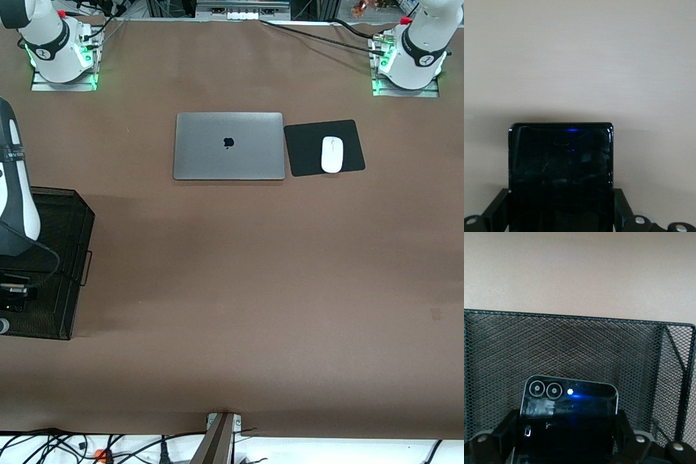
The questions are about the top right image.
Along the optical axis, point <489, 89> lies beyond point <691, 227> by 0.073 m.
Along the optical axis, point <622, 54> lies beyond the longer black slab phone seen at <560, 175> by 0.043 m.
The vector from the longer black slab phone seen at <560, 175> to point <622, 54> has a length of 0.111 m.
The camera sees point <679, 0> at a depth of 0.173 m.
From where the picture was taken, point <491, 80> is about 0.173 m away.
